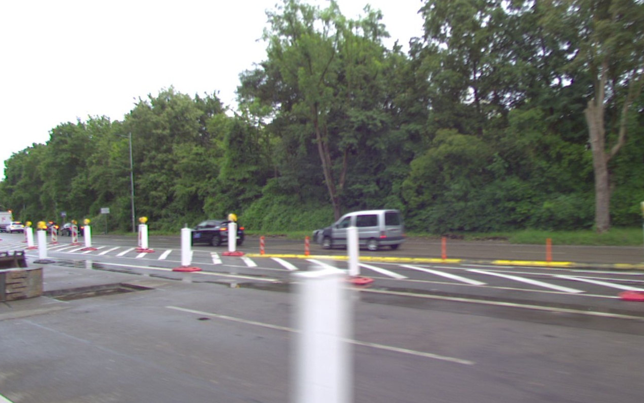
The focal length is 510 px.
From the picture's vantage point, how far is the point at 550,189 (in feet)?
78.7

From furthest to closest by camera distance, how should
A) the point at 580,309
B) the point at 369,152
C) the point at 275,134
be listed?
the point at 275,134
the point at 369,152
the point at 580,309

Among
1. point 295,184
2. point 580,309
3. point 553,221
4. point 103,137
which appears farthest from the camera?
point 103,137

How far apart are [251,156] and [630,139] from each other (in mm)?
30753

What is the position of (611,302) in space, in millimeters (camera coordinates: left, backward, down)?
(-4732, -8058, 1613)

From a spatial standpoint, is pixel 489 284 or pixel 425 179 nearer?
pixel 489 284

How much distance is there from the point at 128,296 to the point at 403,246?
39.6 ft

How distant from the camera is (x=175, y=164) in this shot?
5091 centimetres

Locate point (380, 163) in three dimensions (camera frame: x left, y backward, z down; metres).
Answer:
(-3.54, -30.53, -2.23)

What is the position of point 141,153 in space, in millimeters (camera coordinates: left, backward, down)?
(18219, -52444, -4658)

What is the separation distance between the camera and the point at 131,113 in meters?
61.7

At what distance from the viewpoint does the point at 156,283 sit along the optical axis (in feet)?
43.1

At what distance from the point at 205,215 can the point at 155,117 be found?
479 inches

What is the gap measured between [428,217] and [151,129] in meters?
33.6

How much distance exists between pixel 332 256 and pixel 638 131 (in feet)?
47.6

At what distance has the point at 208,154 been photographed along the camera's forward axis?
54141mm

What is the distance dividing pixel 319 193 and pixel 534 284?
2644cm

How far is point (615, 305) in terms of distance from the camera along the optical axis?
8.01 m

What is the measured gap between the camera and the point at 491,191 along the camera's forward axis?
24989mm

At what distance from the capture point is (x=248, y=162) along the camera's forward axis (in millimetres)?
43467

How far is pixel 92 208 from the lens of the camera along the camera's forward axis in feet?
236

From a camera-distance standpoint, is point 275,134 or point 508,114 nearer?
point 508,114

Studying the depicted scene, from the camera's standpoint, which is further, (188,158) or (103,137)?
(103,137)
